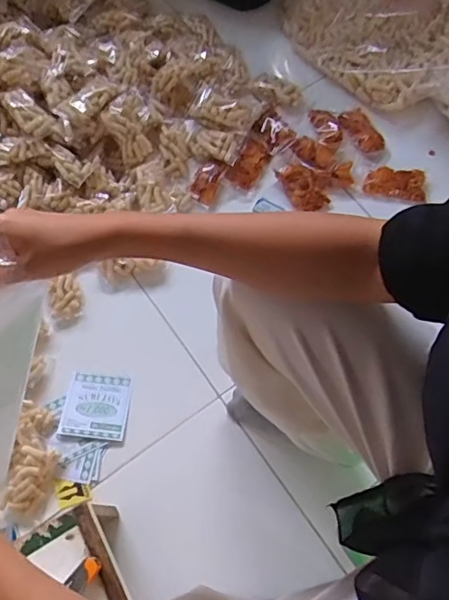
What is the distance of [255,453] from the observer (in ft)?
2.476

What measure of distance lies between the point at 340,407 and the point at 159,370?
1.368 feet

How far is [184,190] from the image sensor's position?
91.5 centimetres

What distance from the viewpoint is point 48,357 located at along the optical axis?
81.6 centimetres

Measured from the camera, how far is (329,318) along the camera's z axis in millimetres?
421

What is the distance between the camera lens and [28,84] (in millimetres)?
886

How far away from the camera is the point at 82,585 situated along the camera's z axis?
1.770 feet

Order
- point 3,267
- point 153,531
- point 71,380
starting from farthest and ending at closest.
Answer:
1. point 71,380
2. point 153,531
3. point 3,267

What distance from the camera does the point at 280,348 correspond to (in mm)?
460

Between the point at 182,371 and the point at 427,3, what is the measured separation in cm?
88.7

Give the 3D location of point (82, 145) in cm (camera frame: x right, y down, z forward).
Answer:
(-24.5, -26.5, 89.5)

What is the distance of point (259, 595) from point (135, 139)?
0.727 metres

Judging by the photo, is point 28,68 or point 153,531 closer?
point 153,531

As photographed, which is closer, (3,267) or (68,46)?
(3,267)

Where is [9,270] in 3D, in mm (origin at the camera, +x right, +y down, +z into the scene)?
(-154, -21, 370)

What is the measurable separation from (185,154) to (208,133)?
0.186 feet

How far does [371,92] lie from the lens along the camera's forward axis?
0.948m

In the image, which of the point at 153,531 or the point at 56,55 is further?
the point at 56,55

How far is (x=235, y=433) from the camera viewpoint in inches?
30.18

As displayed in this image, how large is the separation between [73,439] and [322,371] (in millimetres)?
465

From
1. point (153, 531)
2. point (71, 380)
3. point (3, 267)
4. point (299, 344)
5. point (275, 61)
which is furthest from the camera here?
point (275, 61)

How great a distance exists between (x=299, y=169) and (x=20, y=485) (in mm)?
669

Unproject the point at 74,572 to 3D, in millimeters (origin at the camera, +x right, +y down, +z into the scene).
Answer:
(-162, 294, 549)
